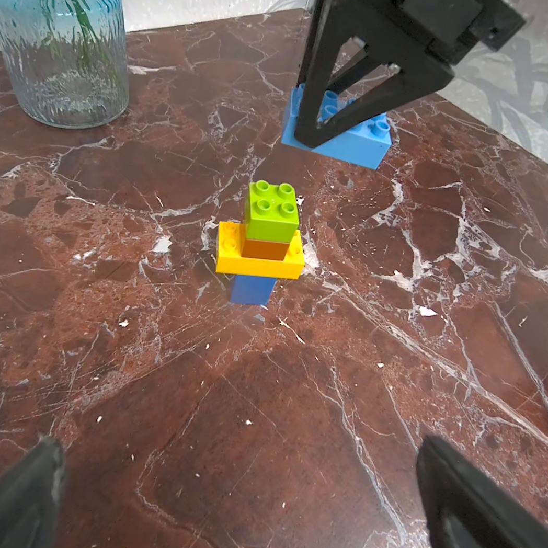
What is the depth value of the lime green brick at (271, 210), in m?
0.230
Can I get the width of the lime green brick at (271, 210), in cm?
3.4
